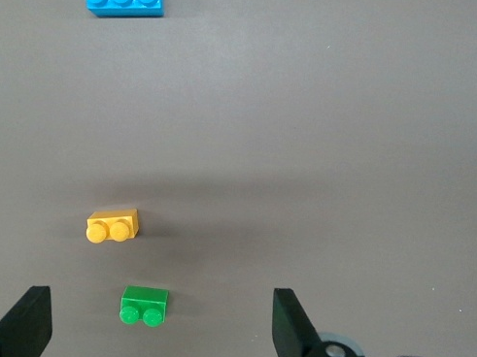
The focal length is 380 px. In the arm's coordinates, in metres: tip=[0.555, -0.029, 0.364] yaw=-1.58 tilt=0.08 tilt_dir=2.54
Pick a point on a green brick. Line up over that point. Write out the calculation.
Green brick: at (142, 303)
Where the gripper would land: (192, 157)
Error right in the picture ≈ -0.073 m
Error up in the picture ≈ -0.198 m
Picture right, in the arm's axes = (cos(yaw), sin(yaw)) = (cos(-1.58), sin(-1.58)) = (-0.009, -1.000)
Picture up, in the arm's axes = (-sin(yaw), cos(yaw)) = (1.000, -0.009)
Move = error right × picture right + error up × picture up = -0.073 × (-0.009, -1.000) + (-0.198) × (1.000, -0.009) = (-0.197, 0.075) m
Target = tip + move = (0.555, -0.029) + (-0.197, 0.075) = (0.358, 0.046) m
Distance to move = √((-0.197)² + 0.075²) = 0.211 m
Lined up before moving (within 0.02 m)? 0.211 ≥ 0.02, so no
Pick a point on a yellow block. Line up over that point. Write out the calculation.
Yellow block: at (119, 225)
Where the gripper would land: (192, 157)
Error right in the picture ≈ -0.097 m
Error up in the picture ≈ -0.081 m
Picture right, in the arm's axes = (cos(yaw), sin(yaw)) = (cos(-1.58), sin(-1.58)) = (-0.009, -1.000)
Picture up, in the arm's axes = (-sin(yaw), cos(yaw)) = (1.000, -0.009)
Move = error right × picture right + error up × picture up = -0.097 × (-0.009, -1.000) + (-0.081) × (1.000, -0.009) = (-0.080, 0.098) m
Target = tip + move = (0.555, -0.029) + (-0.080, 0.098) = (0.475, 0.069) m
Distance to move = √((-0.080)² + 0.098²) = 0.127 m
Lined up before moving (within 0.02 m)? 0.127 ≥ 0.02, so no
